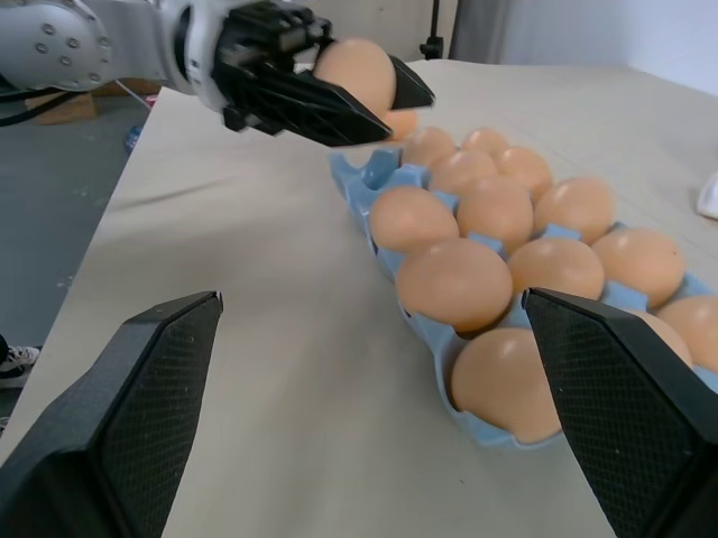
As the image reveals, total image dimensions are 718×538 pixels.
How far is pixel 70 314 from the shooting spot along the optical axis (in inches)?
8.97

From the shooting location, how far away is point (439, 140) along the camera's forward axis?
0.32 metres

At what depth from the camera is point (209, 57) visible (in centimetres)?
22.6

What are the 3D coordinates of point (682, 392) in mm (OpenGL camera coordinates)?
(46, -18, -61)

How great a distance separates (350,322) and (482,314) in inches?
2.83

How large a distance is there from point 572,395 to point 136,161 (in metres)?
0.39

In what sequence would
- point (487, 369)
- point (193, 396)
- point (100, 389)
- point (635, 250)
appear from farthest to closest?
point (635, 250) > point (487, 369) > point (193, 396) > point (100, 389)

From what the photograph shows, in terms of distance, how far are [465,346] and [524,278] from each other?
53 mm

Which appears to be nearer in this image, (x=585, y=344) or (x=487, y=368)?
(x=585, y=344)

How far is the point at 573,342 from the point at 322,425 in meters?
0.12

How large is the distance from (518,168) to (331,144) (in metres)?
0.14

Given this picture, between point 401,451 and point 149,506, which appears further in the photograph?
point 401,451

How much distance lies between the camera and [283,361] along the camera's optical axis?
209mm

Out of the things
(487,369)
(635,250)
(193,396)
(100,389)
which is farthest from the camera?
(635,250)

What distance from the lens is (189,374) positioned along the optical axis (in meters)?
0.08

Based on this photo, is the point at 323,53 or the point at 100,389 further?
the point at 323,53

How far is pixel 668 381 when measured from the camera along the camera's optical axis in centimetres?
6.3

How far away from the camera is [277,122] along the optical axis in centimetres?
22.0

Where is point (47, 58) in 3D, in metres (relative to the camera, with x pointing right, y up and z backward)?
(-0.160, 0.109, -0.230)

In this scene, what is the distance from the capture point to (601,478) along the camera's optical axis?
0.07m

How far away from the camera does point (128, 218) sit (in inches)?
11.81

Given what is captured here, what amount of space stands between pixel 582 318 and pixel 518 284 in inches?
5.21

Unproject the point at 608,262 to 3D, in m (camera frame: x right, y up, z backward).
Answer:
(0.131, 0.002, -0.226)
